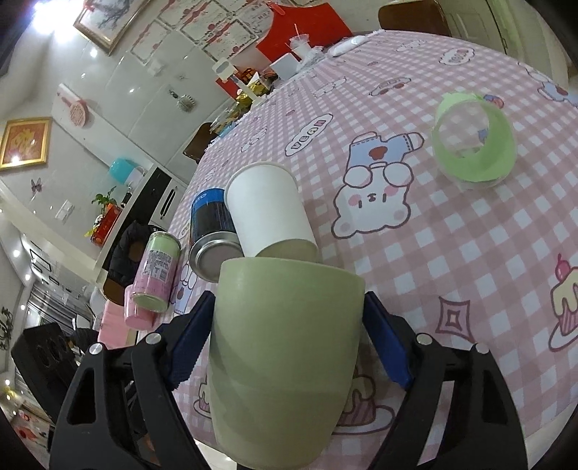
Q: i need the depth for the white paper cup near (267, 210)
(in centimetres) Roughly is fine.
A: Close to 16cm.
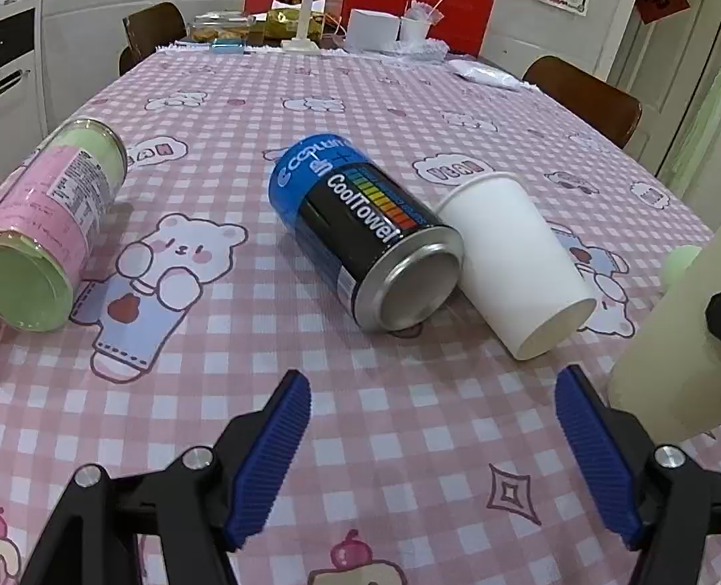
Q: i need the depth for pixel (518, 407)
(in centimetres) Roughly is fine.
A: Close to 19cm.
